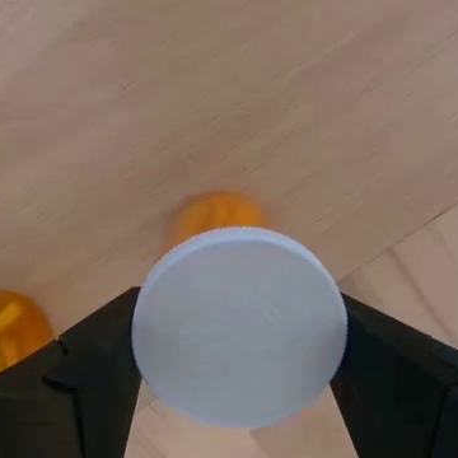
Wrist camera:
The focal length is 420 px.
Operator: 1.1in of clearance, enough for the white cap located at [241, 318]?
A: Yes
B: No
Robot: B
